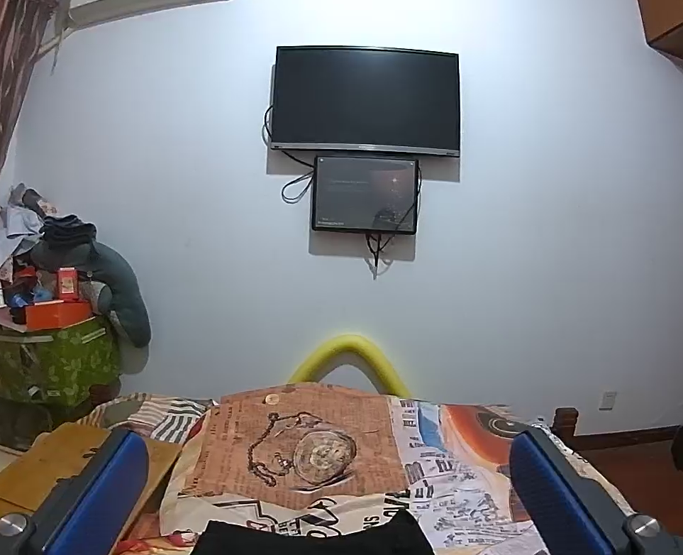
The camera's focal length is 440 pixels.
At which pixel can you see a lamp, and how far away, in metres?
I can't see the lamp here.
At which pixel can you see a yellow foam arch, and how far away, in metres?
(348, 358), 1.74 m
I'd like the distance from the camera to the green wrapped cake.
I don't see the green wrapped cake anywhere in the frame.
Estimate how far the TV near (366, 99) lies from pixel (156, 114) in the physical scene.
Roughly 0.89 m in a straight line.
